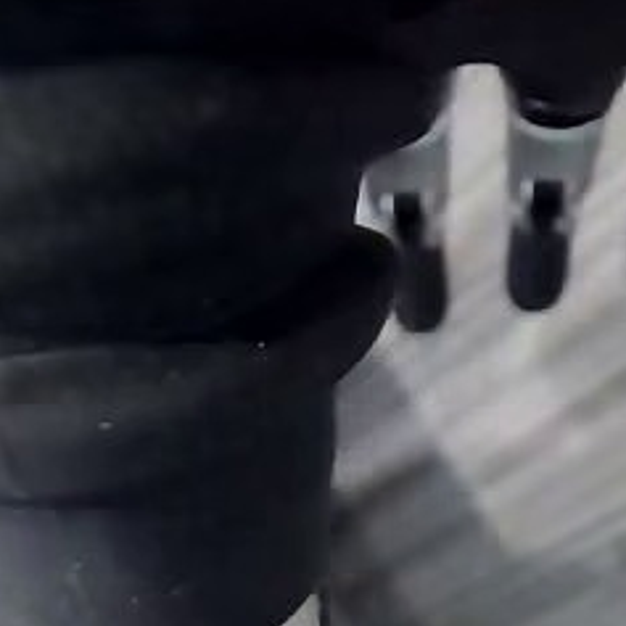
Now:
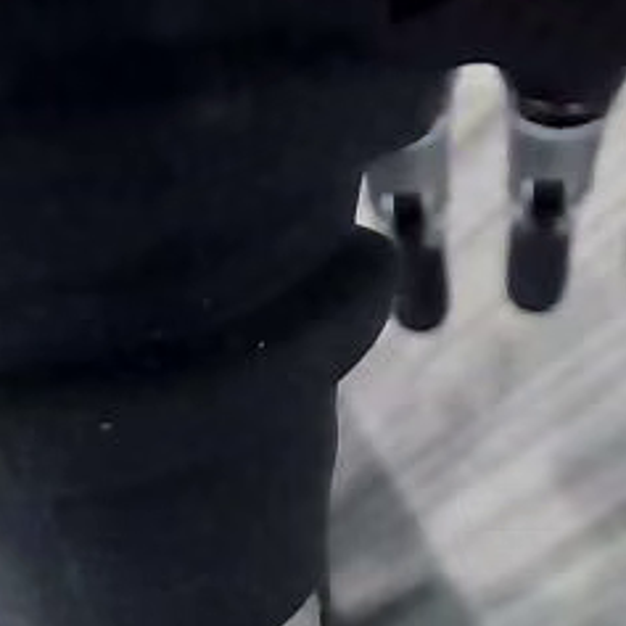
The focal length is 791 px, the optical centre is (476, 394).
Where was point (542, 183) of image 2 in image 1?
on the gripper
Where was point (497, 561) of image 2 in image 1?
[493, 436]
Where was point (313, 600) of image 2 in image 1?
on the gripper
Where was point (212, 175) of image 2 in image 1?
on the gripper
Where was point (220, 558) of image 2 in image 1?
on the gripper
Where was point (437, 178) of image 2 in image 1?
on the gripper
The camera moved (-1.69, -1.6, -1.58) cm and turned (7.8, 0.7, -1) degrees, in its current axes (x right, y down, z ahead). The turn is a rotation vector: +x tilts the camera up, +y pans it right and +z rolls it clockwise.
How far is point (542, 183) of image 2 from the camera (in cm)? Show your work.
Same point in image 1: it moves with the camera, so can't triangulate
Depth ≈ 13.9 cm
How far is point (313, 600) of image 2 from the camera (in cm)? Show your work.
Same point in image 1: it moves with the camera, so can't triangulate
Depth ≈ 7.8 cm
